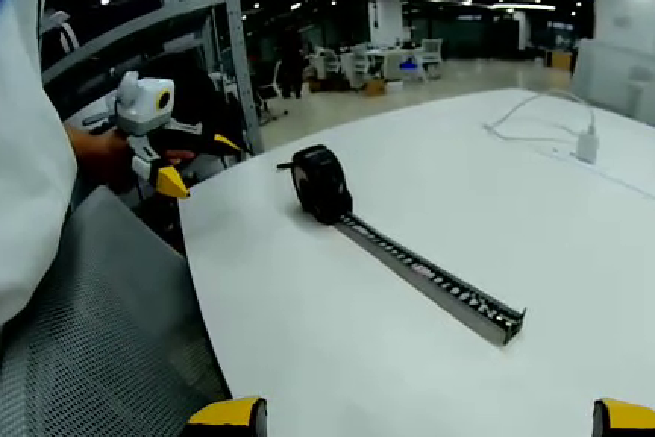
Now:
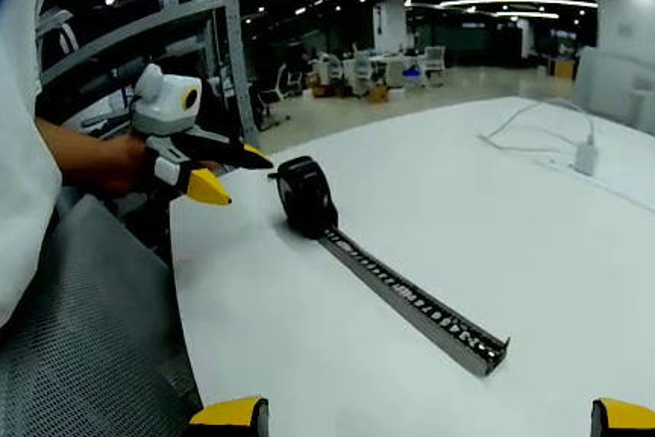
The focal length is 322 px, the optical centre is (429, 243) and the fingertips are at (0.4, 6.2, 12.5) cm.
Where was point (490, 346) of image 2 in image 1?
[508, 316]
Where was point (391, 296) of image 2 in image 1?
[410, 275]
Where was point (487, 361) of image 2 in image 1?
[505, 331]
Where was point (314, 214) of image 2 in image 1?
[330, 201]
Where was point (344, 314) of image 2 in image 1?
[365, 293]
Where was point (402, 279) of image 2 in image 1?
[420, 259]
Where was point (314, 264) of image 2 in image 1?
[331, 248]
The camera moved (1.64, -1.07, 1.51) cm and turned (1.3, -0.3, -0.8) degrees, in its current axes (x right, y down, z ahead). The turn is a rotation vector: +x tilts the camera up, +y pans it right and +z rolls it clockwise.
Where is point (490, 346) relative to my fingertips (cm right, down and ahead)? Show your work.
In image 1: (508, 316)
Lens distortion: small
Without the rotation = (508, 316) rotated by (-1.3, 0.3, 0.8) degrees = (509, 325)
Disparity in y = 325 - 346 = -21 px
Pixels from centre = 325 - 243 = 82 px
Depth = (focal length × move down - pixels from centre × move ahead) / disparity = (322 × (-1.07) - 82 × 1.51) / (-21) = (-344.54 - 123.82) / (-21) = -468.36 / (-21) = 22.3 cm
Right of the camera ≈ 4.4 cm
Down from the camera ≈ 7.5 cm
From the fingertips = (right, down, depth) - fingertips = (4.4, 7.5, 22.3) - (0.4, 6.2, 12.5) = (4.0, 1.3, 9.8) cm
Is that point where the fingertips would close? no
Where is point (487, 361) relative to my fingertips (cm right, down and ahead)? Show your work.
In image 1: (505, 331)
Lens distortion: too large to triangulate
Depth ≈ 20.7 cm
Right of the camera ≈ 4.0 cm
Down from the camera ≈ 8.1 cm
From the fingertips = (right, down, depth) - fingertips = (4.0, 8.1, 20.7) - (0.4, 6.2, 12.5) = (3.6, 1.9, 8.2) cm
Is that point where the fingertips would close? no
